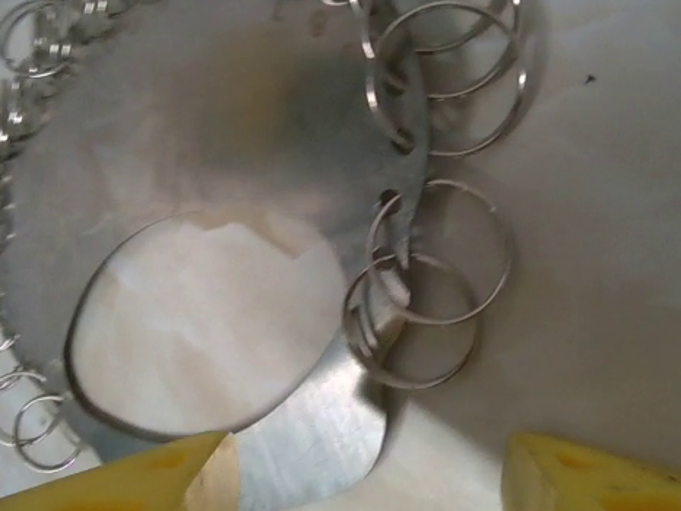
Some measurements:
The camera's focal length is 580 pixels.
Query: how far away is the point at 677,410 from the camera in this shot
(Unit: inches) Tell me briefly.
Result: Close to 3.0 in.
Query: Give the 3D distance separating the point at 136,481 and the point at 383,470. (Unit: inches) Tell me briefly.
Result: About 2.0 in.
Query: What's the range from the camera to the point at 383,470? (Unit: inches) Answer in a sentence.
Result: It's roughly 4.3 in from the lens.
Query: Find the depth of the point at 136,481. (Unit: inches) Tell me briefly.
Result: Estimated at 3.0 in.
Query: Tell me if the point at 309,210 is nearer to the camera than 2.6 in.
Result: no
